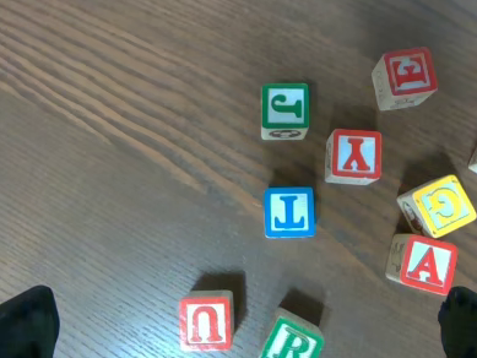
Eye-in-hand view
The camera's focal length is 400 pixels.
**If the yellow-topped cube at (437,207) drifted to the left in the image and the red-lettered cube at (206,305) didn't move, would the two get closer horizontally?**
yes

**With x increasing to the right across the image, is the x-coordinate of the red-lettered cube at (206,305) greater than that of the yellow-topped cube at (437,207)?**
no

